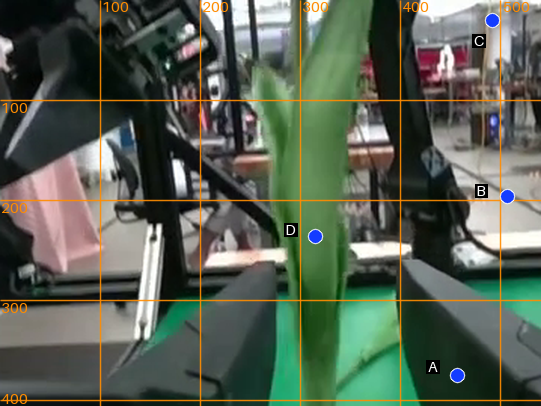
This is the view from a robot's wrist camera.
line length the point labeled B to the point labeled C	7.1ft.
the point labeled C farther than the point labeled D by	15.7ft.
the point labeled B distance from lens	12.4ft.
